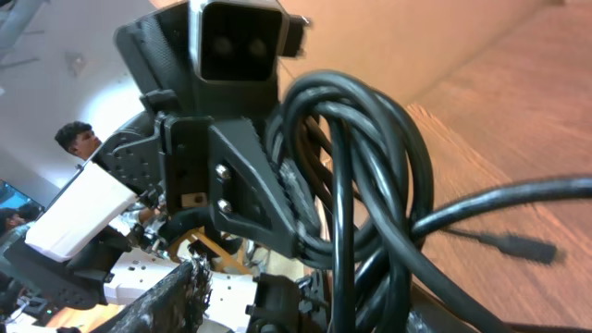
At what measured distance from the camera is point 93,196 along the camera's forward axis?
0.304 metres

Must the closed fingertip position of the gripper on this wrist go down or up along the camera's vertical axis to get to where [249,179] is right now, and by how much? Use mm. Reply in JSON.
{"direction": "up", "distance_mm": 28}

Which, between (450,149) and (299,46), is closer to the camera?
(299,46)

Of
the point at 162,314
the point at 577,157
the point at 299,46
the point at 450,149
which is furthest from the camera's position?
the point at 450,149

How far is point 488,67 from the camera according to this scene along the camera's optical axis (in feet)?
2.413

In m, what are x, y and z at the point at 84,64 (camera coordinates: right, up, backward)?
(-2.604, 1.256, -3.712)

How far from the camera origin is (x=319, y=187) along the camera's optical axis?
12.9 centimetres

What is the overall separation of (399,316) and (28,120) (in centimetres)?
532.0

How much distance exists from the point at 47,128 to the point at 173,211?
5.043 meters

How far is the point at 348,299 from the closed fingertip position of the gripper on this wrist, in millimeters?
18

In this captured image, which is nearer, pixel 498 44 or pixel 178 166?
pixel 178 166

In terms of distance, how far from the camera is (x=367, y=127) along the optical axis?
3.65 inches

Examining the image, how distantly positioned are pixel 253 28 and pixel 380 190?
106 mm

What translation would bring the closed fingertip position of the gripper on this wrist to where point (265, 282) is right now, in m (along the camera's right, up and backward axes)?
(-0.040, -0.134, -0.337)

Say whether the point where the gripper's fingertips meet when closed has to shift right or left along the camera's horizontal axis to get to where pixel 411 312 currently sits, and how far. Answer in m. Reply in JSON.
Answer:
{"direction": "right", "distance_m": 0.026}

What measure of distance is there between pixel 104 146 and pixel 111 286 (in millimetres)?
221

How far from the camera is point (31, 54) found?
3.683 m

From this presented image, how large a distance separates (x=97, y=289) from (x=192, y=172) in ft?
1.074

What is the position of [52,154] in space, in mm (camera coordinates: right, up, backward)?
(-3366, 142, -4155)

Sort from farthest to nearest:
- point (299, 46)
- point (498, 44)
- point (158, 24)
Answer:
point (498, 44)
point (158, 24)
point (299, 46)

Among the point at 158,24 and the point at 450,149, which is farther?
the point at 450,149

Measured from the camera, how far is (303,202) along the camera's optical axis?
0.416ft

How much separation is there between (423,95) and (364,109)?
2.796ft

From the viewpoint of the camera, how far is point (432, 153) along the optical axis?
2.142 feet

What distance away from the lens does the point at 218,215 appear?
0.564ft

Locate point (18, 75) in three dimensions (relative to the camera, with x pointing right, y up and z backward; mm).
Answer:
(-3479, 1132, -3768)

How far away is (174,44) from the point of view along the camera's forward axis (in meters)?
0.206
